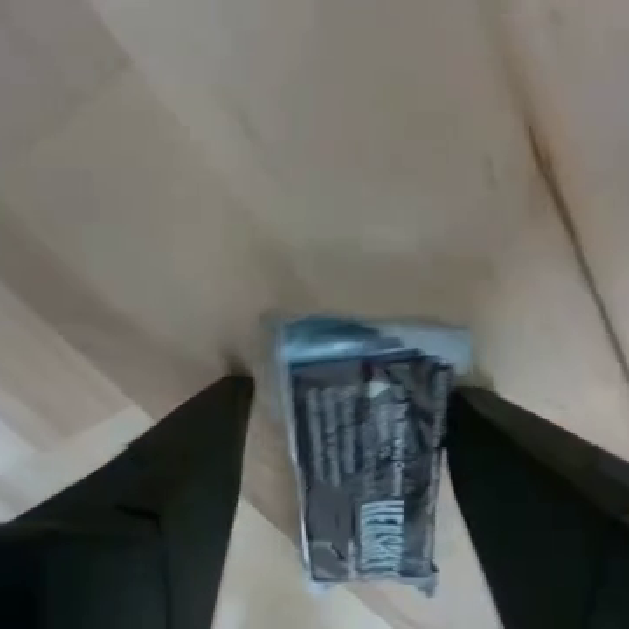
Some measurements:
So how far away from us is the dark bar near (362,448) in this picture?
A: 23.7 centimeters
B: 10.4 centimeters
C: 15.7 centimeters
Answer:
B
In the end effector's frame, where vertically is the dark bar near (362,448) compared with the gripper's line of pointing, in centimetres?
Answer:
Down: 0.4 centimeters.
